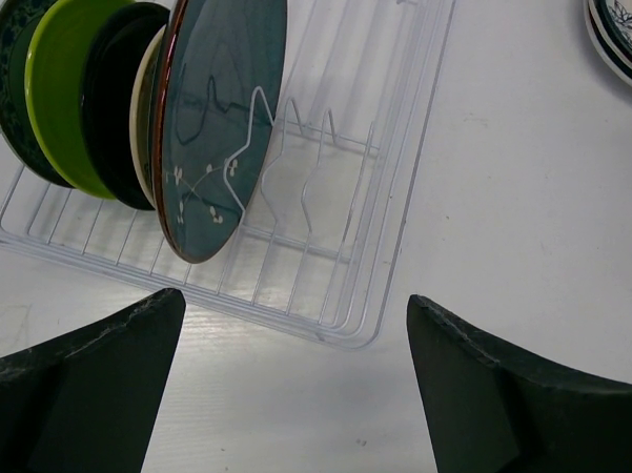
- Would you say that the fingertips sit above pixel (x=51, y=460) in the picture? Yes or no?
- Yes.
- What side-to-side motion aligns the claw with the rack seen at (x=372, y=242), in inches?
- Close to 2.5 in to the right.
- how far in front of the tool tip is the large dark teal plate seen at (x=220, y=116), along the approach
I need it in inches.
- Looks like 5.9 in.
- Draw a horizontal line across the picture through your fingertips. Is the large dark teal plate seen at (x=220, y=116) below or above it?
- The large dark teal plate seen at (x=220, y=116) appears above the fingertips in the picture.
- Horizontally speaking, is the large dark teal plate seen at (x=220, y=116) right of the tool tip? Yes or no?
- No.
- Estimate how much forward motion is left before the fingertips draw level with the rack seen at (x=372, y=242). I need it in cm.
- 17.7 cm.
